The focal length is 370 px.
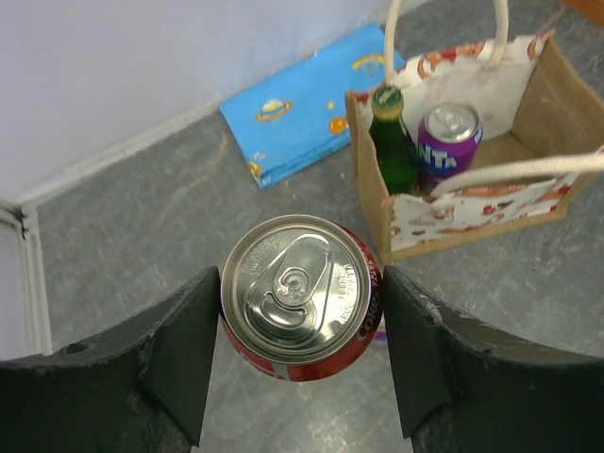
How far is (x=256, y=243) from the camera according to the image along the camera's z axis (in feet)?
0.454

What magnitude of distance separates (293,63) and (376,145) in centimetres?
30.9

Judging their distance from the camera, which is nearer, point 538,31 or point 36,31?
point 36,31

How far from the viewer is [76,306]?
52.0 cm

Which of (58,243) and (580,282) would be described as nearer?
(580,282)

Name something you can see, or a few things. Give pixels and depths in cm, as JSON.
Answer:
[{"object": "flat blue rectangle", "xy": [302, 104], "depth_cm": 56.1}, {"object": "purple can", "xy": [448, 137], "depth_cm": 37.3}, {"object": "red cola can", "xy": [300, 300], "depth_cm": 12.8}, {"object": "green bottle", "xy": [392, 142], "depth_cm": 35.2}, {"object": "canvas bag", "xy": [472, 217], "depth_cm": 35.7}]

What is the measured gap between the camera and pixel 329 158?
52.7 cm

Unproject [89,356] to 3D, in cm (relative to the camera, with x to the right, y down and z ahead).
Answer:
(-4.0, 2.4, 6.7)

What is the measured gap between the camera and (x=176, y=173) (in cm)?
57.6

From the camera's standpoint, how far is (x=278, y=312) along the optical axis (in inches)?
5.04

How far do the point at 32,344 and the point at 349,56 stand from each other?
636 mm

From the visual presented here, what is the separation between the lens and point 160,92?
0.560m

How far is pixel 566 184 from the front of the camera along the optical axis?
0.372 m

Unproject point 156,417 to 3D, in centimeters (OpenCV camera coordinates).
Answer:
(-3.3, 4.2, 8.0)

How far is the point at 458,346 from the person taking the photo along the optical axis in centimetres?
7.3

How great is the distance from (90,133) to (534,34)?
69.2 cm

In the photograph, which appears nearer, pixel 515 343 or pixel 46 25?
pixel 515 343

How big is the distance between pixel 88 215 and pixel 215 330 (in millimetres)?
553
